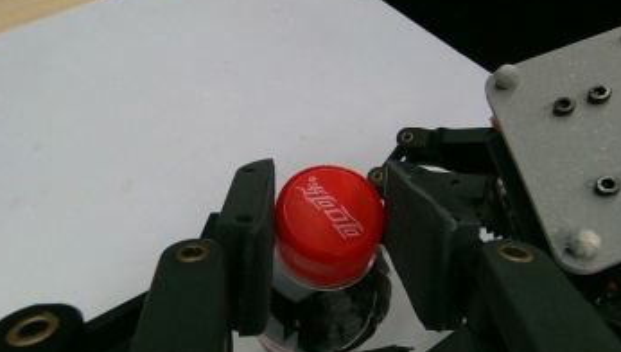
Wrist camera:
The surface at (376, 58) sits 17.4 inches from the camera.
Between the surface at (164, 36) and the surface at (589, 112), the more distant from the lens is the surface at (164, 36).
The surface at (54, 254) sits 10.2 inches from the camera.
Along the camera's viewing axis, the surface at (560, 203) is 3.7 inches out.
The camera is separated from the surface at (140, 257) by 10.6 inches.
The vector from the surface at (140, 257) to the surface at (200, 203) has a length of 2.3 inches.
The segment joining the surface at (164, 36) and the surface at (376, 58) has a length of 8.9 inches.
